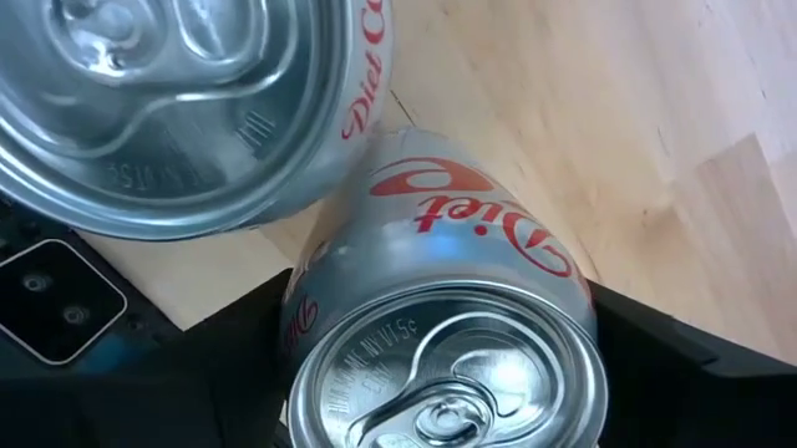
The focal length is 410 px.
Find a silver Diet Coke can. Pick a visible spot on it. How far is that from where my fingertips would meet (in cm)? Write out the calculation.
Where the fingertips would meet: pixel (436, 290), depth ≈ 10.9 cm
Silver Diet Coke can: pixel (435, 336), depth ≈ 6.6 cm
Ahead = object depth − fingertip depth = 6.6 − 10.9 = -4.3 cm
Right of the fingertips ≈ -0.4 cm
Down from the fingertips ≈ 0.0 cm
Distance = √(ahead² + right² + down²) = √((-4.3)² + (-0.4)² + 0.0²) = 4.3 cm
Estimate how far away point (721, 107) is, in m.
0.171
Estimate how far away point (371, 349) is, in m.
0.067
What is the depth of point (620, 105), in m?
0.169
